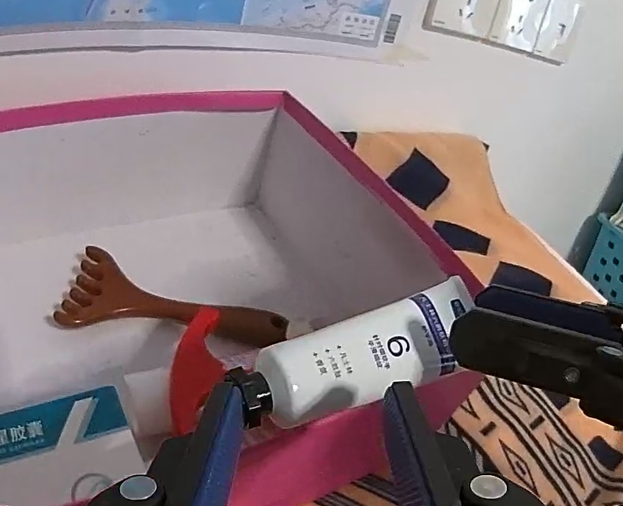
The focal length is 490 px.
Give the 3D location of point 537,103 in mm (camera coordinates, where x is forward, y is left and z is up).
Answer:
(566, -293, 196)

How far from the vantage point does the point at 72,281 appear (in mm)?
296

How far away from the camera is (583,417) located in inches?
12.32

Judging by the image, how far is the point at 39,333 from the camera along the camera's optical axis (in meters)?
0.258

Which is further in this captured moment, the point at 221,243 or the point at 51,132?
the point at 221,243

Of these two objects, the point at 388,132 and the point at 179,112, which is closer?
the point at 179,112

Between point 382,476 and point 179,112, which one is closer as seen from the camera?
point 382,476

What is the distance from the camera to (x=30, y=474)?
15.5 cm

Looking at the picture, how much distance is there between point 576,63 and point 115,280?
23.99 inches

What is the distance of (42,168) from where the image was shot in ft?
0.923

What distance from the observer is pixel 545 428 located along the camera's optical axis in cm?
30.0

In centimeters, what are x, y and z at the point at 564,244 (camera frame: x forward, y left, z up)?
(86.3, -49.4, 1.9)

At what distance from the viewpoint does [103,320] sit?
276mm

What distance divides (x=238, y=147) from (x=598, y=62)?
541 mm

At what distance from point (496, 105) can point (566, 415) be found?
36.9 cm

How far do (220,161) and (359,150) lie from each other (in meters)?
0.137

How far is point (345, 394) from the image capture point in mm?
137

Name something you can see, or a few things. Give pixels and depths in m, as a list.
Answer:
- brown wooden back scratcher [124,296]: 0.286 m
- open pink box [314,458]: 0.173 m
